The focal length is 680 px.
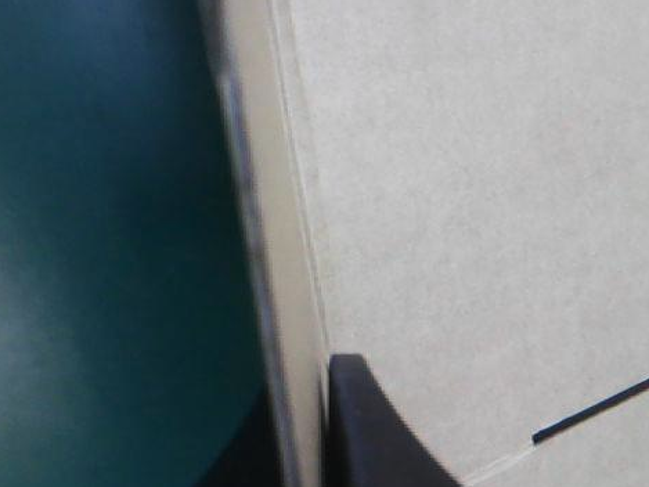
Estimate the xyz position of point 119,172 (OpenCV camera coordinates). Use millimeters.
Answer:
(-59, -20, 195)

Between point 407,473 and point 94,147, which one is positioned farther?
point 94,147

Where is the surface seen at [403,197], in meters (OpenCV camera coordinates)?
(0.025, -0.015, 0.213)

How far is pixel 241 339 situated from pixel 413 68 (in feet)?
0.32

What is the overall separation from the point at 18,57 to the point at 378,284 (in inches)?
4.82

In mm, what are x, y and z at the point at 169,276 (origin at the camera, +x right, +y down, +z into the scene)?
(-46, 10, 205)

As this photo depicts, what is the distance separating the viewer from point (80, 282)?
0.20 m

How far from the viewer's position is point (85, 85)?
0.615 ft

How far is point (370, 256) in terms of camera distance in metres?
0.21

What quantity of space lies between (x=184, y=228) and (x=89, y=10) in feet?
0.21

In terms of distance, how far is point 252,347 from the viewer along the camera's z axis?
0.706ft

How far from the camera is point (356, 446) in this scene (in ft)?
0.28

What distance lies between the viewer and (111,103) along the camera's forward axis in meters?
0.19

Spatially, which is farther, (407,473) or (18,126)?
(18,126)

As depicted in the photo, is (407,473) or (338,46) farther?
(338,46)

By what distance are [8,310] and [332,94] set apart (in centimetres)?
11.3

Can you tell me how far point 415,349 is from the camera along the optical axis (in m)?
0.23

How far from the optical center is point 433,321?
0.741ft

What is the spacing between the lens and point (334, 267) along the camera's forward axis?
0.21 m

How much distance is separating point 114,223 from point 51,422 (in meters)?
0.06

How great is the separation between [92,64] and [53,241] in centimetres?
5.1
